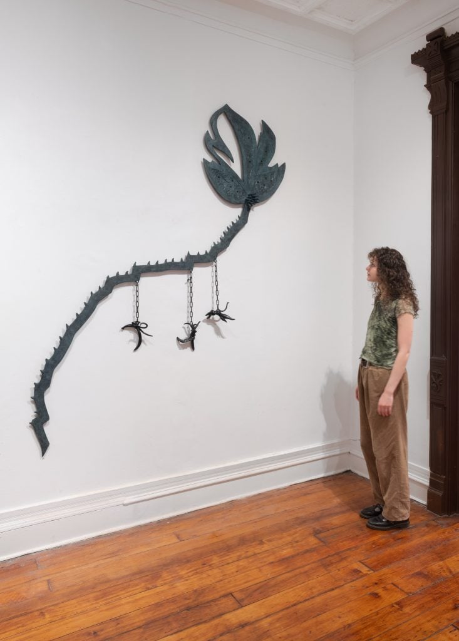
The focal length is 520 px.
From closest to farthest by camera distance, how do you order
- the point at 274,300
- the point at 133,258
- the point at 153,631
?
the point at 153,631, the point at 133,258, the point at 274,300

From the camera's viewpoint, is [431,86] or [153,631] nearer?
[153,631]

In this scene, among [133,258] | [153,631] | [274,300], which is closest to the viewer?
[153,631]

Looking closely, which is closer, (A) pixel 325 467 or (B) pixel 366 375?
(B) pixel 366 375

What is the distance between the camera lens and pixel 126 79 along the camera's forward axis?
8.41 ft

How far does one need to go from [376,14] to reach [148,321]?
7.26 ft

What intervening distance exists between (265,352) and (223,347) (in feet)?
0.98

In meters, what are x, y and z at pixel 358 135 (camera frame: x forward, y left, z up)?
(3.30, -0.82, 1.18)

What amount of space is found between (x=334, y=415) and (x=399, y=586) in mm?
1350

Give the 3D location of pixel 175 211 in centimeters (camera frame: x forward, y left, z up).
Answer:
(273, 29, 58)

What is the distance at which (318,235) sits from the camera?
3.24 m

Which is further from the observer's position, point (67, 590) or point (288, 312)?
point (288, 312)

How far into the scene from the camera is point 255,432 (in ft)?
10.0

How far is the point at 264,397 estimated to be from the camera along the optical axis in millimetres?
3090

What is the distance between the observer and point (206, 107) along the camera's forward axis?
2.79 metres

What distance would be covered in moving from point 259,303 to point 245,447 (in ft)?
2.79

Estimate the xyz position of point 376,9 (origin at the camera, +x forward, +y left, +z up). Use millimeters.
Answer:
(2967, -845, 1786)

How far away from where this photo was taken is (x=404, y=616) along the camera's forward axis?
193 centimetres

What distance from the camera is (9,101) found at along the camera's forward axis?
90.4 inches

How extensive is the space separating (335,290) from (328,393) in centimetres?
67

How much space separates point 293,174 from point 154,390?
1.53m

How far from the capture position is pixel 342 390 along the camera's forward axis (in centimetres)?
341

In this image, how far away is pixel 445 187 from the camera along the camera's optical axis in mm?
2715
